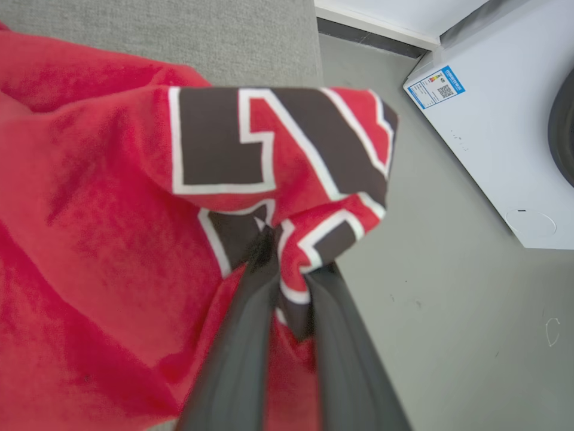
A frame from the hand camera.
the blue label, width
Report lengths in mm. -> It's about 69 millimetres across.
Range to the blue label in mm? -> Approximately 678 millimetres.
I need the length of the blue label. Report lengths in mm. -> I'd put the blue label at 111 millimetres.
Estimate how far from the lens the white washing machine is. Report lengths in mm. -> About 719 millimetres from the camera.
